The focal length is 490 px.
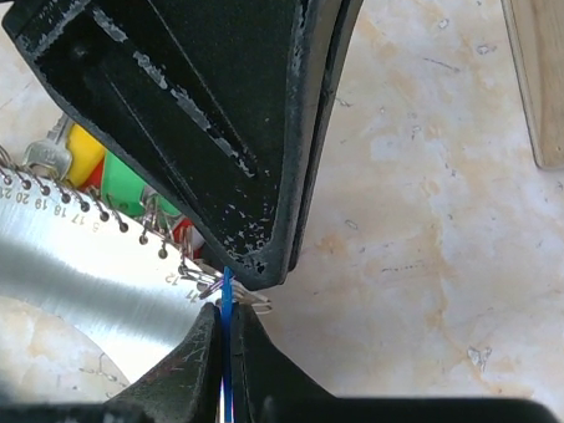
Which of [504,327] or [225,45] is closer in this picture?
[225,45]

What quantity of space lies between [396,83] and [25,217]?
183mm

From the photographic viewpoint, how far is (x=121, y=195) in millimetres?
200

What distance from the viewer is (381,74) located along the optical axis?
252mm

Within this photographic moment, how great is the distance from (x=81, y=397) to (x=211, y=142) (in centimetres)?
15.7

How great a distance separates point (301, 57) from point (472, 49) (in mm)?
204

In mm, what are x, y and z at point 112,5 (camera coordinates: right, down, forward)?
(-32, -39, 92)

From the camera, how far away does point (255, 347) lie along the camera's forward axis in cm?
10.2

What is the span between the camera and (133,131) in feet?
0.378

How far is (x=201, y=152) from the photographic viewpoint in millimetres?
114

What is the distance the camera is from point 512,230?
9.75 inches

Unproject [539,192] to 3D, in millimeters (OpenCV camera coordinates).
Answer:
(128, -9, 253)

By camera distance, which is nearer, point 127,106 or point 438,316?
point 127,106

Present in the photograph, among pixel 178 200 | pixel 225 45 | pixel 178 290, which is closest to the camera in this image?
pixel 225 45

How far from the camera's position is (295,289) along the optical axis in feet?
0.747

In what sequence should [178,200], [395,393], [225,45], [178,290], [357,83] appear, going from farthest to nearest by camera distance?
1. [357,83]
2. [395,393]
3. [178,290]
4. [178,200]
5. [225,45]

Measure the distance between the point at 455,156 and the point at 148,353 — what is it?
0.173 metres

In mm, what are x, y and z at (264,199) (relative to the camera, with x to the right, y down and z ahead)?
(-4, -3, 115)

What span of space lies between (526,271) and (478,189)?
0.151 feet

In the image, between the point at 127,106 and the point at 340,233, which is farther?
the point at 340,233

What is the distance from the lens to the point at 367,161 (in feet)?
0.799

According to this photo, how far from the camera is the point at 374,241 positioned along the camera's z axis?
237 millimetres
